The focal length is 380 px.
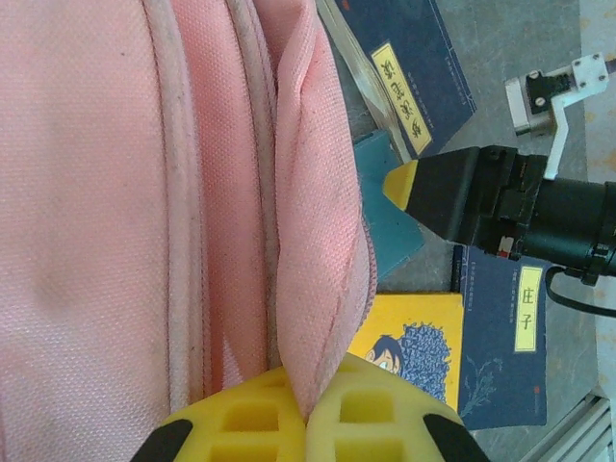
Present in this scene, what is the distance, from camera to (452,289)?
37.4cm

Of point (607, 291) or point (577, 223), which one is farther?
point (607, 291)

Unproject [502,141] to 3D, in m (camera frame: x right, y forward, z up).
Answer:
(0.228, 0.430, 0.103)

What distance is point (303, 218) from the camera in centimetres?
7.9

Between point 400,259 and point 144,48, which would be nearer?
point 144,48

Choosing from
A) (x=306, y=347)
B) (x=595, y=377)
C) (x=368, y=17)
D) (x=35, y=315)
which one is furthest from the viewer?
(x=595, y=377)

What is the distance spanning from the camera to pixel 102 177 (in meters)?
0.095

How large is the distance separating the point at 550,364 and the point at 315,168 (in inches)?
22.35

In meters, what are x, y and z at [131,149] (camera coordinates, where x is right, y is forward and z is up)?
(-0.044, 0.096, 0.021)

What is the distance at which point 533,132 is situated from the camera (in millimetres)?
251

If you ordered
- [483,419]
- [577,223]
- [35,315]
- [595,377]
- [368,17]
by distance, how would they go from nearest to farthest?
1. [35,315]
2. [577,223]
3. [368,17]
4. [483,419]
5. [595,377]

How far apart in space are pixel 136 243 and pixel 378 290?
0.254 meters

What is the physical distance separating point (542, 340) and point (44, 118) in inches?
19.04

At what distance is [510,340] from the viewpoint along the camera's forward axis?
399 millimetres

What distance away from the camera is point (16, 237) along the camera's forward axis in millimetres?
91

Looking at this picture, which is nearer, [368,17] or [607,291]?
[368,17]

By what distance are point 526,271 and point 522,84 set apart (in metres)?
0.235

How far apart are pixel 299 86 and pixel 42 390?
0.096 meters

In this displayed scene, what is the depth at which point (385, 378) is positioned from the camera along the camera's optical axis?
0.240 feet

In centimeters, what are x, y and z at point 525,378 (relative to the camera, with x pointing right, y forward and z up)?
(24.0, 40.5, -15.9)

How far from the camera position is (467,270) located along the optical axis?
1.234 ft

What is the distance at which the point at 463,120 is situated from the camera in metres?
0.373
